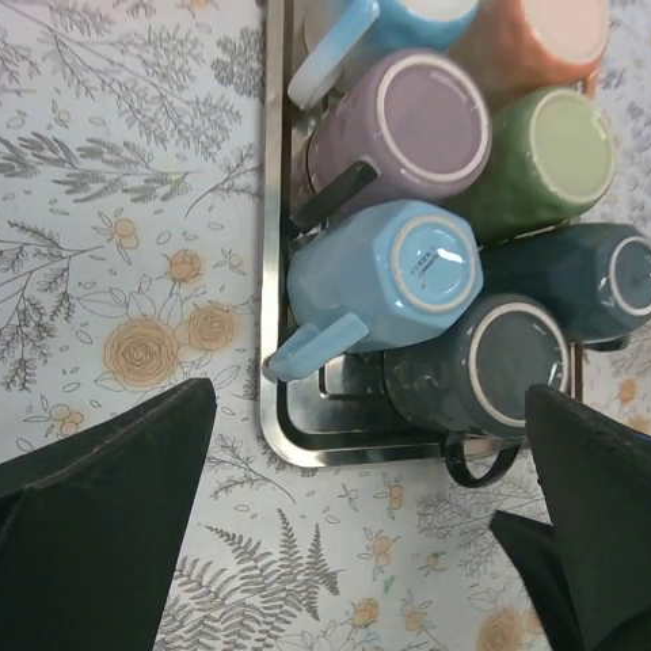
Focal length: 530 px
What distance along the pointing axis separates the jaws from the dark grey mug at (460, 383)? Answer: 8.0 centimeters.
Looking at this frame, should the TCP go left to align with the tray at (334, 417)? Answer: Yes.
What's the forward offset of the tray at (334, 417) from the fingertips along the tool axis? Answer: 9.7 centimeters.
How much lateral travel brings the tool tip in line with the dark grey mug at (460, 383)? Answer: Right: 4.8 centimeters.
